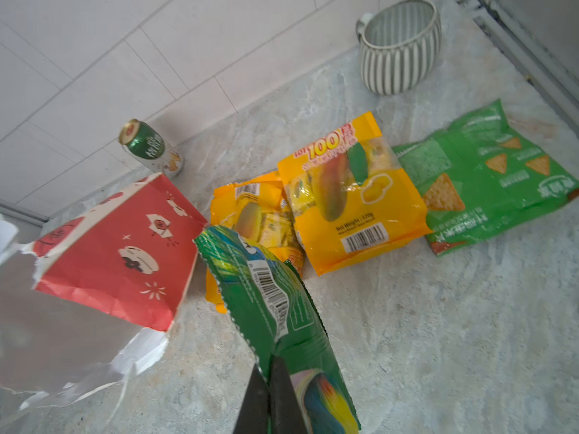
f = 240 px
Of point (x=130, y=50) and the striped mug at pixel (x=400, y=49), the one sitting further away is point (x=130, y=50).
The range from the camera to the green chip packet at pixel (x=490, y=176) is ten inches.
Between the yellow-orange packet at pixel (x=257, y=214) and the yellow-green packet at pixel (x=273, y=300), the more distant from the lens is the yellow-orange packet.
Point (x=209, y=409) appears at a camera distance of twelve inches.
